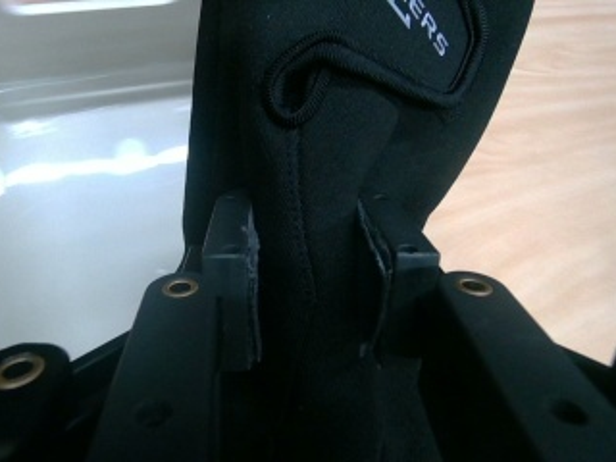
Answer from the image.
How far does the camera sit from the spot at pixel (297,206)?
8.8 cm

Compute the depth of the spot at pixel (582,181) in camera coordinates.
36.8 cm

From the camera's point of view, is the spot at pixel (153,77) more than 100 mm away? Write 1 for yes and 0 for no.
1

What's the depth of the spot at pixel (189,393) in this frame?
5.0 cm

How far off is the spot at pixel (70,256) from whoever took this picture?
20.8 cm

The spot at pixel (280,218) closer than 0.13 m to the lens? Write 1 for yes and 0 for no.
1

